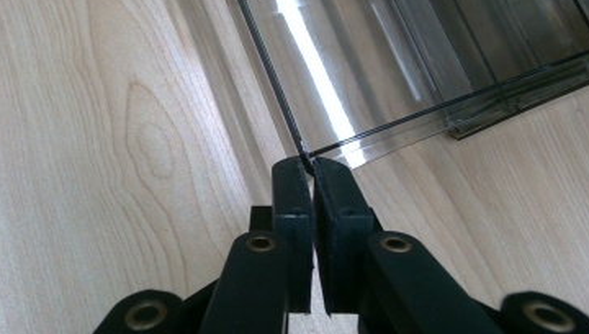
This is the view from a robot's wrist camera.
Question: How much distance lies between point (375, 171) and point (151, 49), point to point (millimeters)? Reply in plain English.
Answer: A string stretched from point (375, 171) to point (151, 49) would measure 115 mm.

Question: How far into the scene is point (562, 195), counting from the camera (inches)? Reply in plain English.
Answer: Point (562, 195) appears at a camera distance of 7.3 in.

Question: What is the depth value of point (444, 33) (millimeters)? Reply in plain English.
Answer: Point (444, 33) lies at roughly 193 mm from the camera.

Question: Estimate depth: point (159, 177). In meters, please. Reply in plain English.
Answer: Point (159, 177) is at a depth of 0.145 m.

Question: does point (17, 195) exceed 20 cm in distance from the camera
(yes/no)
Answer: no

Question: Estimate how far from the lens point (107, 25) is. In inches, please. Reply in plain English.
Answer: Looking through the camera, point (107, 25) is about 6.0 in away.

